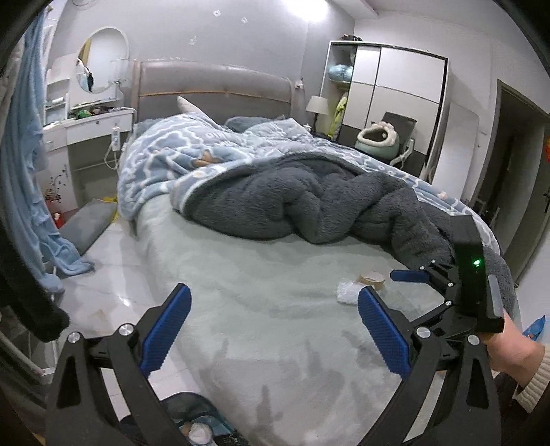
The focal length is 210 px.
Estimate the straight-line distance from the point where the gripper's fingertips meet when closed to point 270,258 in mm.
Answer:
253

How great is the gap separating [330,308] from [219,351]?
17.5cm

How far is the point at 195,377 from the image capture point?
0.269m

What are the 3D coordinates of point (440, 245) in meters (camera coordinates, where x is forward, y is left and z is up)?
(0.367, -0.380, -0.042)

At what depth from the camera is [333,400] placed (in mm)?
176

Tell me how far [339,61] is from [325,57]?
0.240m

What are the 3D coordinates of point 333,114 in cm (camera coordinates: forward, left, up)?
(247.4, -81.2, 151.6)

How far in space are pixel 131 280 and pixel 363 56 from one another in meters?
2.958

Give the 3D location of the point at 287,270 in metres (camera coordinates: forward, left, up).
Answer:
(0.362, -0.026, -0.075)

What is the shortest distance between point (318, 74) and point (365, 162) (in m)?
1.716

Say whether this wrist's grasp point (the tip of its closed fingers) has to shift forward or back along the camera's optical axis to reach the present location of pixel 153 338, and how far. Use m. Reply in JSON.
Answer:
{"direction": "back", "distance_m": 0.064}

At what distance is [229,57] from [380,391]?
7.059ft

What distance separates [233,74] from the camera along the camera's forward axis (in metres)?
1.416

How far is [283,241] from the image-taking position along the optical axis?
0.436 meters

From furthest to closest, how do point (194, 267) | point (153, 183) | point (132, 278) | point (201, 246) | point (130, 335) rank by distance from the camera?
point (132, 278), point (153, 183), point (201, 246), point (194, 267), point (130, 335)

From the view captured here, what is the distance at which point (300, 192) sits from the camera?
39.6cm

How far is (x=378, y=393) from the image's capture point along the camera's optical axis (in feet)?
0.576

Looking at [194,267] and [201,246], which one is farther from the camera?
[201,246]

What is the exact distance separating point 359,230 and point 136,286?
0.869 m

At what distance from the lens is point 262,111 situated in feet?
5.683

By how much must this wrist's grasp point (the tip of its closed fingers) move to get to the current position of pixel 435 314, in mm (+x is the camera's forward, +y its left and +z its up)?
(20, -163, -53)

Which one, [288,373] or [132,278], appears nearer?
[288,373]

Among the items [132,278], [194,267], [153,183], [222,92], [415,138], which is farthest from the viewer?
[415,138]

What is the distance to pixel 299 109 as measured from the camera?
6.906ft

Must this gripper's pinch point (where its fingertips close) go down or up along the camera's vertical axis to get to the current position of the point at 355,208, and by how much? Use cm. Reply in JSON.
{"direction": "up", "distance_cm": 7.5}

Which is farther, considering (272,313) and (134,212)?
(134,212)

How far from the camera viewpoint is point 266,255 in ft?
1.277
